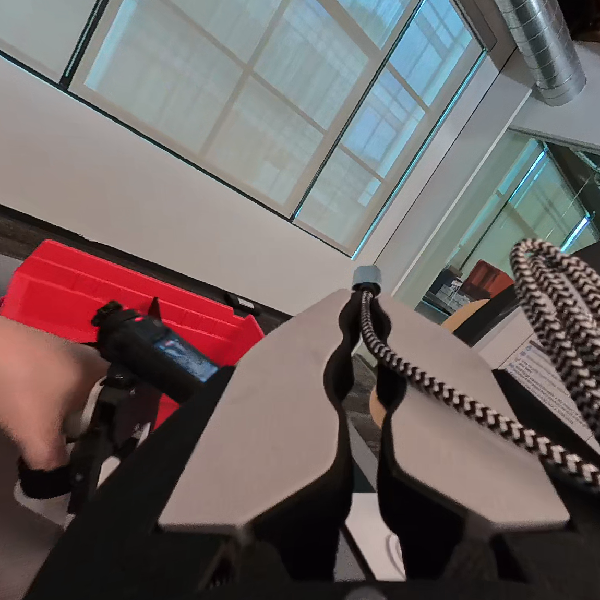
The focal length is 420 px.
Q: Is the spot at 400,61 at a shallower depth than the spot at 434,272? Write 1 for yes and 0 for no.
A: 1
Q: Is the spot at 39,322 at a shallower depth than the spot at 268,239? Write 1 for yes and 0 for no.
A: 1
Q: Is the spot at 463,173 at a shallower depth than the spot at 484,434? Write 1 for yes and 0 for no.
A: 0
